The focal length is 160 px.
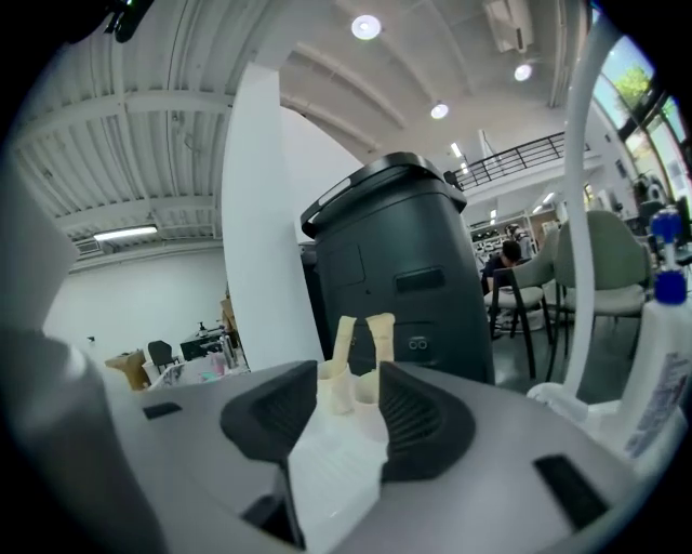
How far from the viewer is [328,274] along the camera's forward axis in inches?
23.01

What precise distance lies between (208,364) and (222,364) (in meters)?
0.099

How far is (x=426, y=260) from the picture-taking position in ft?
1.198

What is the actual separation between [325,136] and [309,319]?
2.957 metres

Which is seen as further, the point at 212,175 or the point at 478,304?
the point at 212,175

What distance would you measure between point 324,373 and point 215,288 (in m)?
3.847

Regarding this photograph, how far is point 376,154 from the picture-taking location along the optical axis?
185.98 inches

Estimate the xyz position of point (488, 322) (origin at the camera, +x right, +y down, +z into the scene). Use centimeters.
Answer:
(37.8, 11.6, 35.1)

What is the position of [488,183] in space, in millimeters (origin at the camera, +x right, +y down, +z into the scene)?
(4871, -3343, 4100)

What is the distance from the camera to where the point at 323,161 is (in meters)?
1.966

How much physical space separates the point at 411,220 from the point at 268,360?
565 millimetres

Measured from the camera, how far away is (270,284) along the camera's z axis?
493 millimetres

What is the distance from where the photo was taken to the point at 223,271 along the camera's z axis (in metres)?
3.135

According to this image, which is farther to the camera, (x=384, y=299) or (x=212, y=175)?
(x=212, y=175)

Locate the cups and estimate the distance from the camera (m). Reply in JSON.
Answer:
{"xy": [333, 386], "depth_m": 0.281}

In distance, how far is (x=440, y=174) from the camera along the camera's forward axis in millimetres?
373

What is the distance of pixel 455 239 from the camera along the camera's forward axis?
1.151 feet

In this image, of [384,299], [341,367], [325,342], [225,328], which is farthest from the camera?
[225,328]
